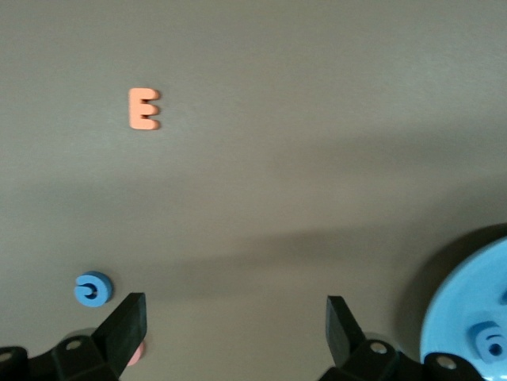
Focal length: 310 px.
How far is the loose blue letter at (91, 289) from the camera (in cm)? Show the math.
True size ≈ 3.4 cm
Edge pixels: (74, 289), (113, 289)
Size in the image = 113 - 74 = 39 px
Depth = focal length × true size / size in the image = 310 × 3.4 / 39 = 27.0 cm
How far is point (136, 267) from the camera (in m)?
0.276
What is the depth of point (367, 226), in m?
0.252
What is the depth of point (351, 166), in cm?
24.4
